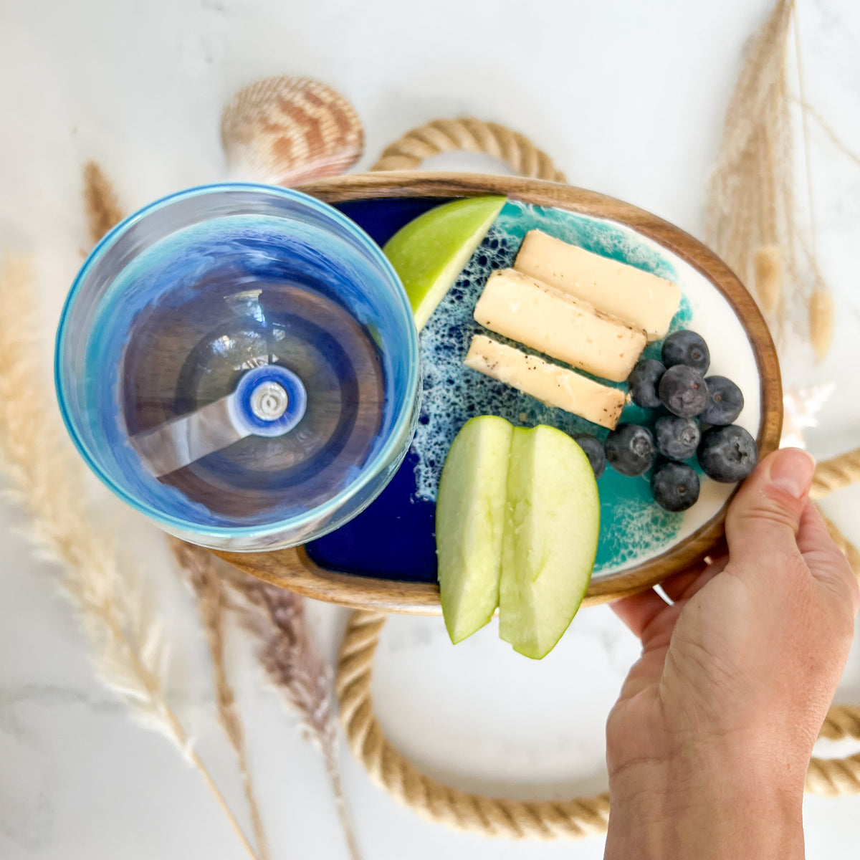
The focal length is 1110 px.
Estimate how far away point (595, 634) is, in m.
0.395
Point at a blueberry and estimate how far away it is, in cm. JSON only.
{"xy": [727, 453], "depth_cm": 32.1}
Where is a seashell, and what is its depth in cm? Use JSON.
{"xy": [289, 132], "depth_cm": 38.7}
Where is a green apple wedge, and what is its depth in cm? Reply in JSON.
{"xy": [545, 539], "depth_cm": 31.0}
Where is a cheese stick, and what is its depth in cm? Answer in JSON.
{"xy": [559, 326], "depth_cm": 32.6}
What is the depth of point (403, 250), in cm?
31.8
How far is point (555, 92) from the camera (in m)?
0.406
